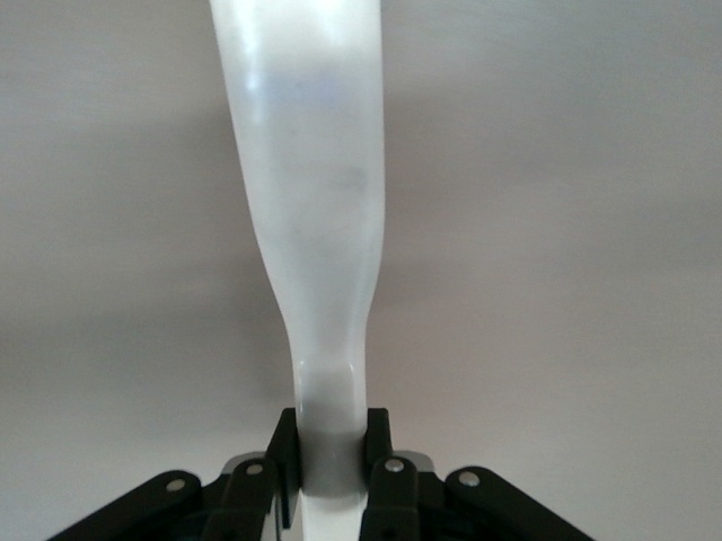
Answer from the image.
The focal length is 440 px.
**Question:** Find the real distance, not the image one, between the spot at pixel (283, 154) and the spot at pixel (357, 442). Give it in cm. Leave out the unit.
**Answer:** 9.4

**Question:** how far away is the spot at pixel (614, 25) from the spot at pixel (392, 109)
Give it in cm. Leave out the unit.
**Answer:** 9.7

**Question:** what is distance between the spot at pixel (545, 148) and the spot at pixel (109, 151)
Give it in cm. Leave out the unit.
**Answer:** 19.7

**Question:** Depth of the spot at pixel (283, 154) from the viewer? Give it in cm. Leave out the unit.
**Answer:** 12.4

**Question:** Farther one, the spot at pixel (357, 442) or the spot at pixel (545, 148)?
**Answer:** spot at pixel (545, 148)

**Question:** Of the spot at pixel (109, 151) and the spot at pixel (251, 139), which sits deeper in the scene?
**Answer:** spot at pixel (109, 151)

